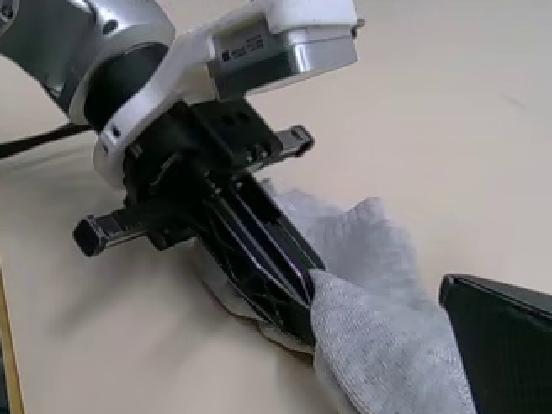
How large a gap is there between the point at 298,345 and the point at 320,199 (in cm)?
11.5

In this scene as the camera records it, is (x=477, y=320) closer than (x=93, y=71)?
Yes

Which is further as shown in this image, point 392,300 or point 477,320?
point 392,300

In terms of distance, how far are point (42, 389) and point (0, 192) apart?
0.154m

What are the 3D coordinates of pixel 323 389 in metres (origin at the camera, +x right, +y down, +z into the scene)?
(0.018, 0.068, 0.248)

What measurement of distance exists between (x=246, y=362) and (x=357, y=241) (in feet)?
0.291

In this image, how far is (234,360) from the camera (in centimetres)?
25.8

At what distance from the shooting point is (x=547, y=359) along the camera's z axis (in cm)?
8.1

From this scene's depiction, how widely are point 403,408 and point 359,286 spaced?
6.8 cm

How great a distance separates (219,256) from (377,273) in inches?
2.78

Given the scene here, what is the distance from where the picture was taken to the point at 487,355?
0.096m

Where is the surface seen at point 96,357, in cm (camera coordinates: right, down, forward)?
(-7.1, 6.0, 25.5)

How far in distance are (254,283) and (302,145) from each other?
79 millimetres

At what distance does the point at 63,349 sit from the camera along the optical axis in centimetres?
25.7

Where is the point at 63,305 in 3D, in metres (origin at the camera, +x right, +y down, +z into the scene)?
(-0.093, 0.043, 0.279)

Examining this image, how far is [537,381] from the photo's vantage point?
0.270 ft

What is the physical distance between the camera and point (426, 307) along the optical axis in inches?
11.18

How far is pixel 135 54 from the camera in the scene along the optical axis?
28.9 centimetres

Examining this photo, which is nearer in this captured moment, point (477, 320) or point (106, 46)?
point (477, 320)

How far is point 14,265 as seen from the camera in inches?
11.80

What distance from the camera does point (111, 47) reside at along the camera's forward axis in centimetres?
28.2
